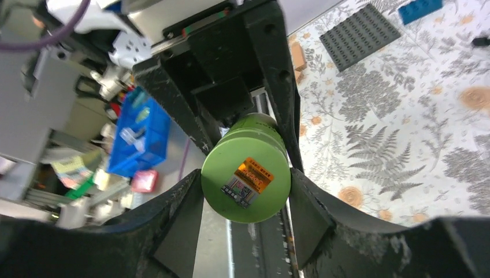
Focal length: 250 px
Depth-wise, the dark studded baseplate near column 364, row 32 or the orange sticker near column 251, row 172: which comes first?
orange sticker
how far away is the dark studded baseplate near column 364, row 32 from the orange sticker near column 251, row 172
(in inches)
21.0
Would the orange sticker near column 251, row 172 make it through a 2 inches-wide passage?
Yes
